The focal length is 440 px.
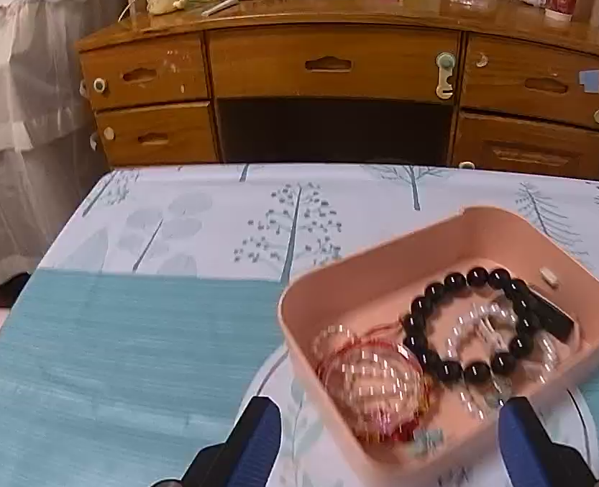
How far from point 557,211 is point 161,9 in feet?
3.151

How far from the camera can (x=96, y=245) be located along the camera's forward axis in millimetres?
375

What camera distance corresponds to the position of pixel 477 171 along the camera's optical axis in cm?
40.4

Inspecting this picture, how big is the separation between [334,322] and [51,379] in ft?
0.676

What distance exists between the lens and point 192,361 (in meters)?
0.270

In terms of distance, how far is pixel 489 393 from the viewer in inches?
8.31

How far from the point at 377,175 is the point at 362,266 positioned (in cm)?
16.5

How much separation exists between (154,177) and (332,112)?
1.647ft

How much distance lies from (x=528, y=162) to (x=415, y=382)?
0.753m

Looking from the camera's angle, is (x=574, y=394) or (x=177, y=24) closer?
(x=574, y=394)

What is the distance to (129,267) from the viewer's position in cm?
34.5

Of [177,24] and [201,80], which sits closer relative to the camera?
[177,24]

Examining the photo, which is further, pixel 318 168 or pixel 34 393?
pixel 318 168

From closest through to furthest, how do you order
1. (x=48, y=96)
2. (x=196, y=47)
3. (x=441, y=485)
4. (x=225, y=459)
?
(x=225, y=459)
(x=441, y=485)
(x=196, y=47)
(x=48, y=96)

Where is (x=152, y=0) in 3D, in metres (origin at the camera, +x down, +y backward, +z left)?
(-0.572, -0.900, 0.374)

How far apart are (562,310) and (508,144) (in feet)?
2.130

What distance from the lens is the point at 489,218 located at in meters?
0.285

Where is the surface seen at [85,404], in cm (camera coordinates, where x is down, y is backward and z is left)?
(9.8, -25.0, 14.4)

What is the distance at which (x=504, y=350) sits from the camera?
0.217 m

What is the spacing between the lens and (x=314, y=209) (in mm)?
378

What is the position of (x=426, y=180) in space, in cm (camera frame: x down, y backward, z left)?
(-6.0, -39.8, -11.7)

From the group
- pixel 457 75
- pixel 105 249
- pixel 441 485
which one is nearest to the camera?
pixel 441 485

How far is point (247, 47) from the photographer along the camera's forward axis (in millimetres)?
807
